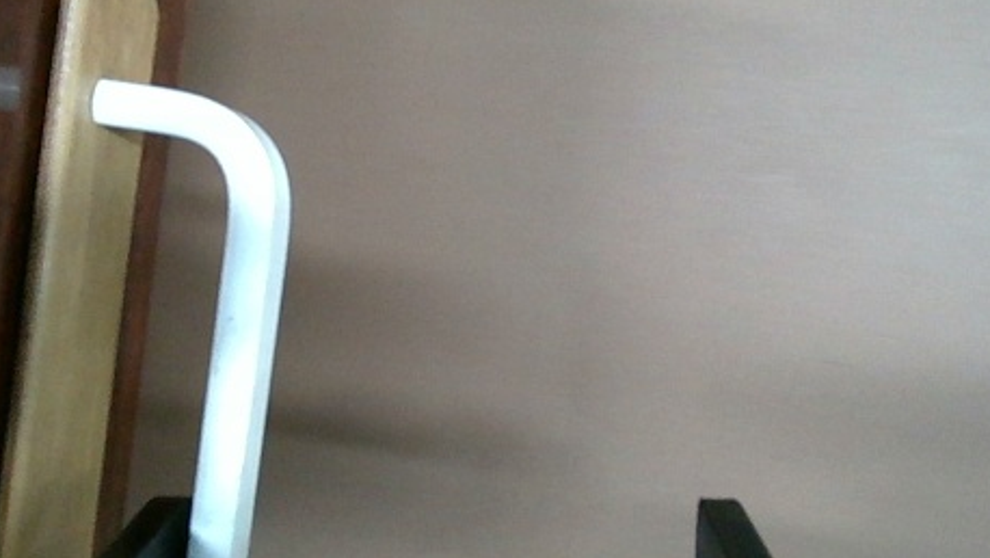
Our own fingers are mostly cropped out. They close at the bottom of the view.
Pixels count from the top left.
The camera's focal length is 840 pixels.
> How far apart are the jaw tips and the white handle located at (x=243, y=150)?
The straight-line distance between the gripper tips and the white handle located at (x=243, y=150) is 0.086 meters.
